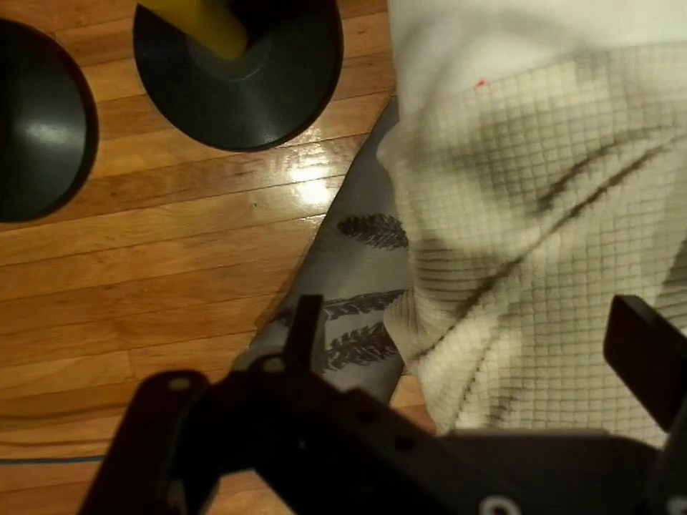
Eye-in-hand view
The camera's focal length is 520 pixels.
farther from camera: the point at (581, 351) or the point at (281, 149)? the point at (281, 149)
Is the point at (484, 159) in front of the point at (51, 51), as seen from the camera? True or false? true
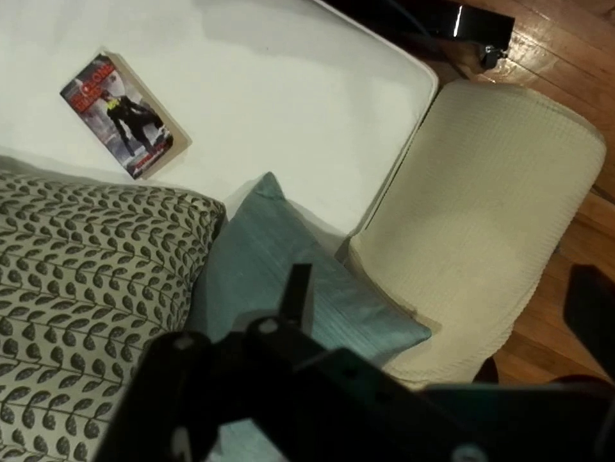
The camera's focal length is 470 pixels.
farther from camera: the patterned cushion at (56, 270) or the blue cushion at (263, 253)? the blue cushion
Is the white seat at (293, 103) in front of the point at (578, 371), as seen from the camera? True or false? true
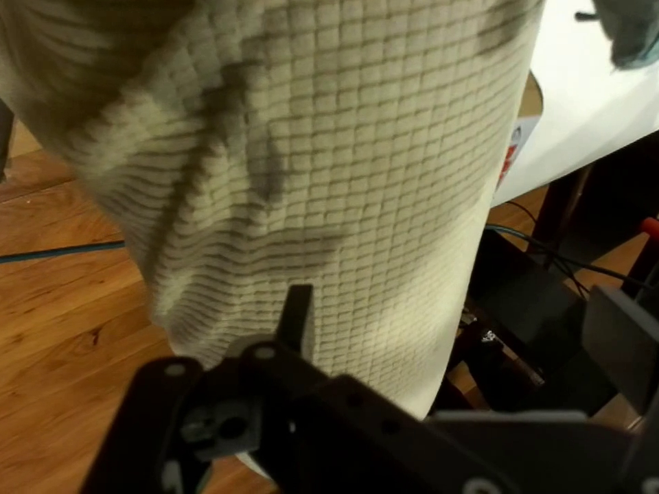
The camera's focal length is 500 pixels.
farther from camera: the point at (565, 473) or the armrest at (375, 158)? the armrest at (375, 158)
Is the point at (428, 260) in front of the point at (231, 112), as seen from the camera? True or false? false
